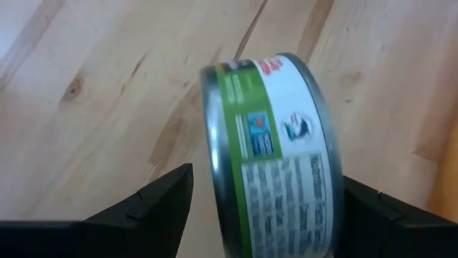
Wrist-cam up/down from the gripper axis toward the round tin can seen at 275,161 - Up
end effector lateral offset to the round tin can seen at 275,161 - Right: 0.3 centimetres
